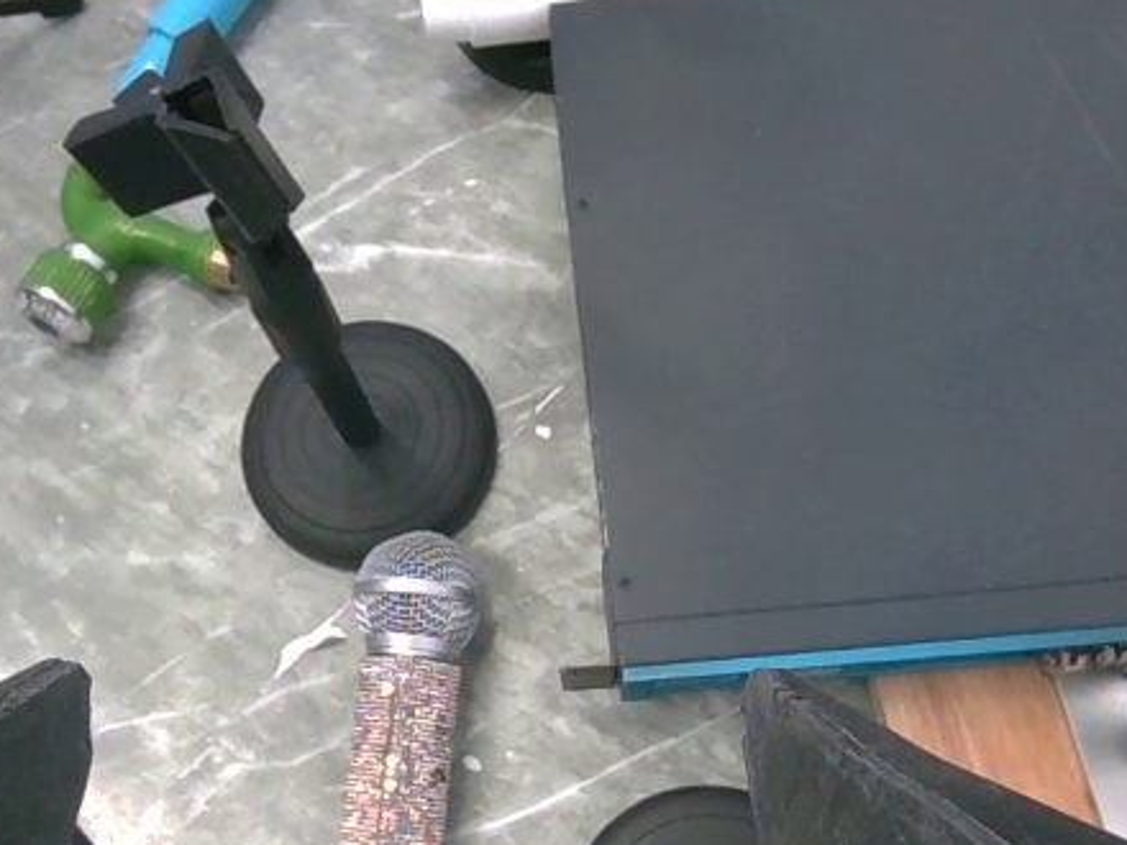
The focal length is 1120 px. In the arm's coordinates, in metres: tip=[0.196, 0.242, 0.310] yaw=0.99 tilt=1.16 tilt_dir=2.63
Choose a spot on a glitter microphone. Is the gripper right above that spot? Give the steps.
Glitter microphone: at (413, 577)
Where the gripper would land: (558, 809)
Error right in the image ≈ -0.049 m
Error up in the image ≈ 0.082 m
Image right, in the arm's axes = (cos(yaw), sin(yaw)) = (cos(0.99), sin(0.99)) = (0.549, 0.836)
Image up, in the arm's axes = (-sin(yaw), cos(yaw)) = (-0.836, 0.549)
Move = error right × image right + error up × image up = -0.049 × (0.549, 0.836) + 0.082 × (-0.836, 0.549) = (-0.095, 0.004) m
New position = tip + move = (0.196, 0.242) + (-0.095, 0.004) = (0.101, 0.246) m
Length of the move = √((-0.095)² + 0.004²) = 0.095 m
Lined up (within 0.02 m)? 0.095 ≥ 0.02, so no
